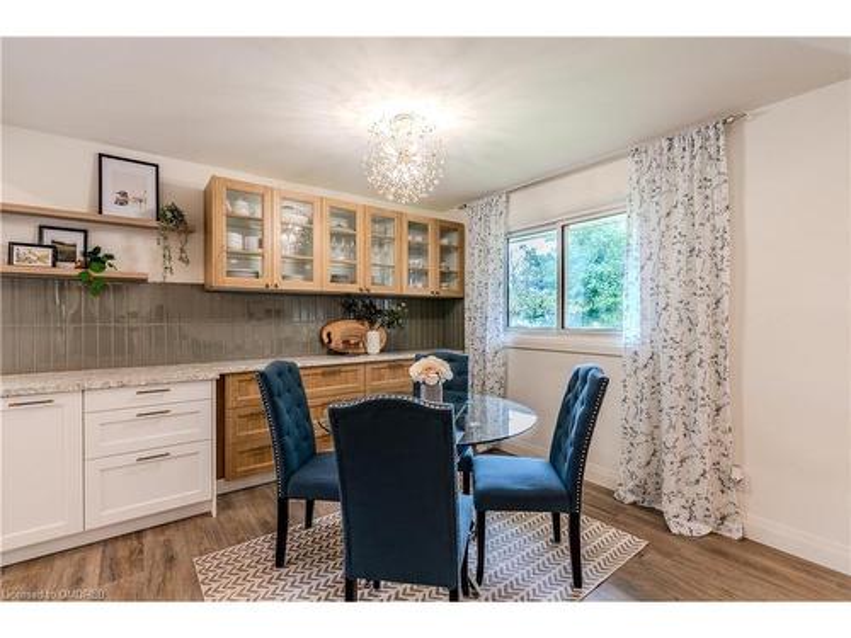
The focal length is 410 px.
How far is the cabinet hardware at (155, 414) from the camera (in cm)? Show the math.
Edges: (136, 416), (171, 411)
True size ≈ 20.5 cm
Size in pixels = sqrt((171 - 136)^2 + (416 - 411)^2) = 35 px
Distance from the camera = focal length * true size / size in pixels = 410 * 20.5 / 35 = 240.1 cm
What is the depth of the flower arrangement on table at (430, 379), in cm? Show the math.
Edges: (430, 355), (430, 402)
True size ≈ 24.4 cm
Size in pixels = 402 - 355 = 47 px
Distance from the camera = focal length * true size / size in pixels = 410 * 24.4 / 47 = 212.9 cm
